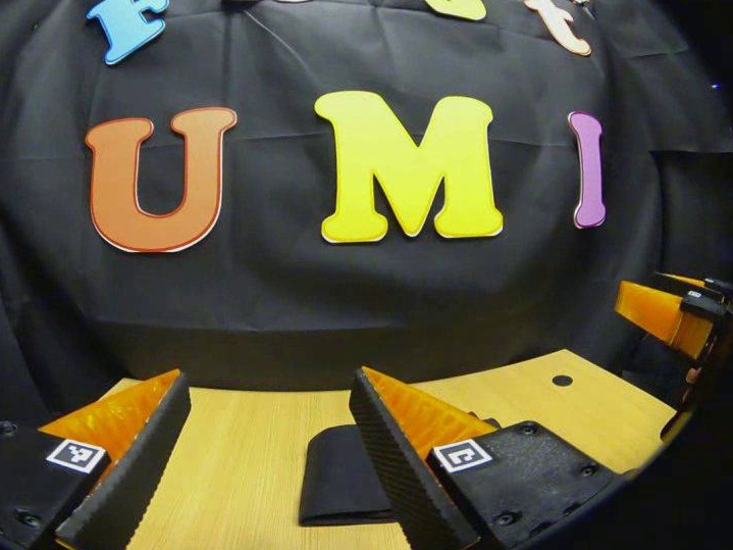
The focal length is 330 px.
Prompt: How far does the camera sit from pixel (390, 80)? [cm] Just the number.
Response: 50.7

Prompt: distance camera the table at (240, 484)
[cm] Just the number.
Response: 33.9

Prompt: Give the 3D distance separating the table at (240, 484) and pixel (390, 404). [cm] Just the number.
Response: 38.5

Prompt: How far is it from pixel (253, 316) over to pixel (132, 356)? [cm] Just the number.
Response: 30.4

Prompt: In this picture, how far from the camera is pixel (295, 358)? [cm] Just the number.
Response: 57.0

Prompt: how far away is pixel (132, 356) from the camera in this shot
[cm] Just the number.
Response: 52.7

